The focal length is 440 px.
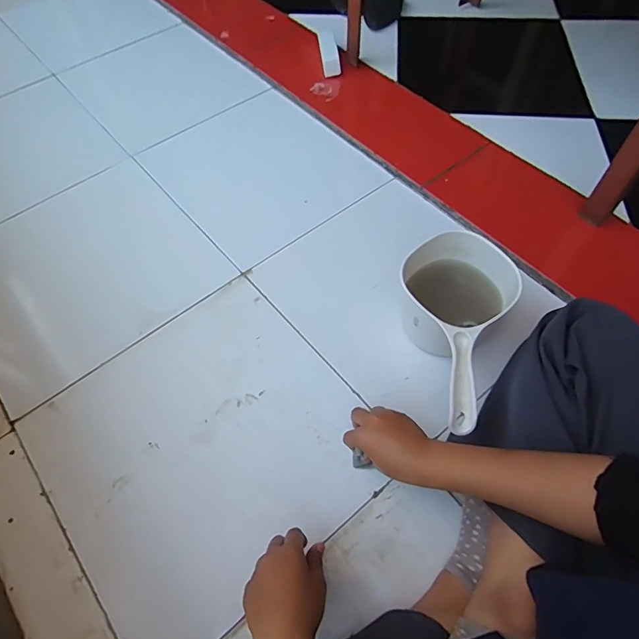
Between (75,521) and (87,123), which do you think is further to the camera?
(87,123)

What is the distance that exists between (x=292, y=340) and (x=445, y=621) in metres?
0.397

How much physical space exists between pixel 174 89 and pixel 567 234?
90.3 centimetres

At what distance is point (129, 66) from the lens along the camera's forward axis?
1.084 m

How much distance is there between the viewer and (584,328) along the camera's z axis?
1.566ft

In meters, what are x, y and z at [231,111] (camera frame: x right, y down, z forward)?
(-0.193, -0.455, 0.977)

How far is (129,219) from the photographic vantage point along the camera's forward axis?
2.711 ft

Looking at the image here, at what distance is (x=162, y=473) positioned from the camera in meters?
0.577

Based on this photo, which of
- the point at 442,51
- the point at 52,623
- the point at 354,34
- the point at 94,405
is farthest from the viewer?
the point at 442,51

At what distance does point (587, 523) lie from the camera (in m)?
0.354

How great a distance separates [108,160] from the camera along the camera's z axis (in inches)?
35.93

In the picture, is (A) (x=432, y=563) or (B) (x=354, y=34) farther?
(B) (x=354, y=34)

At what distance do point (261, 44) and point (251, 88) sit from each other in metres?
0.205

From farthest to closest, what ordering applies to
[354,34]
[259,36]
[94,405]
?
1. [259,36]
2. [354,34]
3. [94,405]

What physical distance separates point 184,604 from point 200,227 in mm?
587

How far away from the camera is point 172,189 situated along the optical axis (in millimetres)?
852

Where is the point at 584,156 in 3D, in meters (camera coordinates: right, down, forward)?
(0.522, -0.320, 0.875)

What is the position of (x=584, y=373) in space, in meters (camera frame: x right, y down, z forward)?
(0.276, 0.056, 0.456)

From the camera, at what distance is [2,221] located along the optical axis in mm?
844

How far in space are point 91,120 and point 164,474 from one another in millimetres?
813

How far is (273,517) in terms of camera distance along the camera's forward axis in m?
0.552

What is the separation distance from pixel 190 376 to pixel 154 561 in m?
0.239

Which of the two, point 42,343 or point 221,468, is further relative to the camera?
point 42,343
